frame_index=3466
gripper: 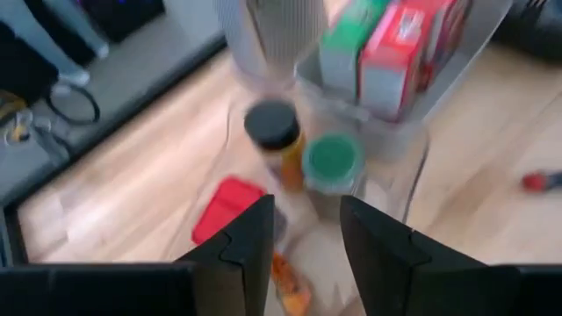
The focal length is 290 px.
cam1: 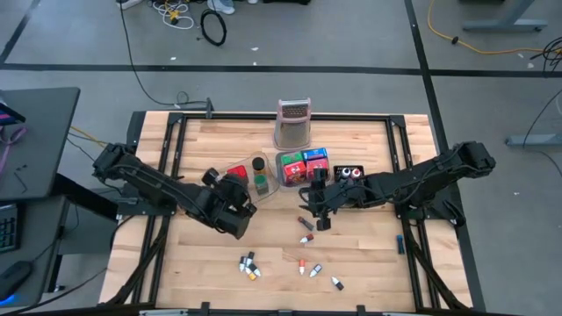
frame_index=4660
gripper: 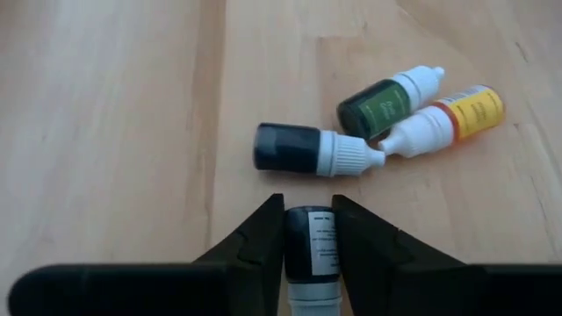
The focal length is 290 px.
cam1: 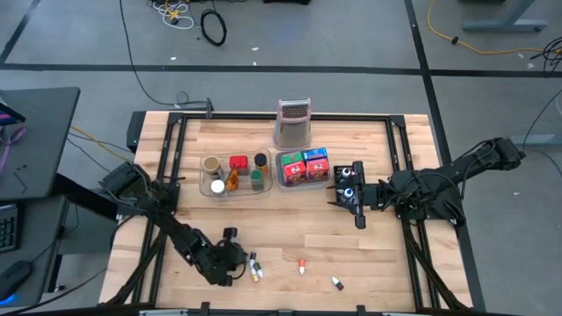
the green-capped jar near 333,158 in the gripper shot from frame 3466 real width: 46 mm
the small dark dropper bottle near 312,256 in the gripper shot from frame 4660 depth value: 83 mm
